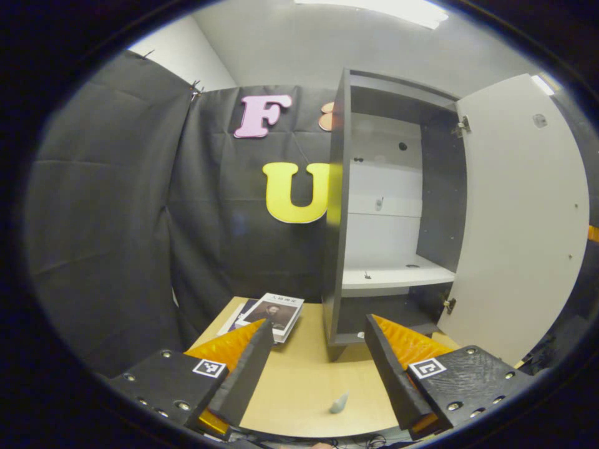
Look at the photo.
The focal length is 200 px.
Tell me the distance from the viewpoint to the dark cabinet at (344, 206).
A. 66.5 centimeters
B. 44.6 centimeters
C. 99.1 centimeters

B.

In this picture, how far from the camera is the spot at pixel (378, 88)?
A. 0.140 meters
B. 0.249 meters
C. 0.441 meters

C.

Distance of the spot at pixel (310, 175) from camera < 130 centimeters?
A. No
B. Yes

B.

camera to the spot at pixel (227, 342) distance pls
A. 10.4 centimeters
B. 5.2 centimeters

A.

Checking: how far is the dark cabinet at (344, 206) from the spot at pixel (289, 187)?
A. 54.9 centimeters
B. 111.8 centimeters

A.

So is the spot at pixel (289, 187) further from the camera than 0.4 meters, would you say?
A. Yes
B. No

A.

